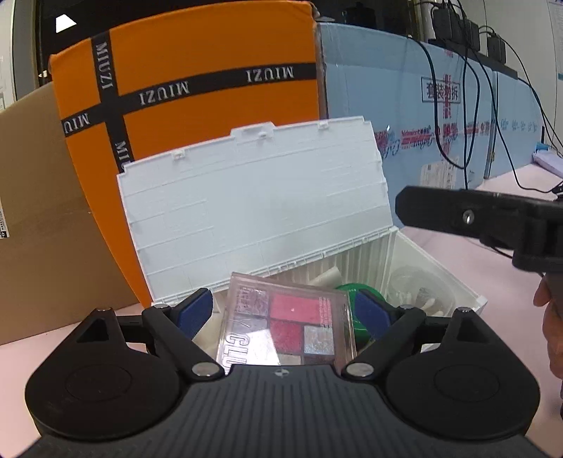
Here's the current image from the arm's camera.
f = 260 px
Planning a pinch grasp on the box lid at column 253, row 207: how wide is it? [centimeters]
11
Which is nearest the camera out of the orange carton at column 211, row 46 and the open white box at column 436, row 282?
orange carton
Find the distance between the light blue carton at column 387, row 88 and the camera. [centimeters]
26
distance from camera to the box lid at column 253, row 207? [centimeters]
19
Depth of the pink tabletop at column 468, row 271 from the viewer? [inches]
11
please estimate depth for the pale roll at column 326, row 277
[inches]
8
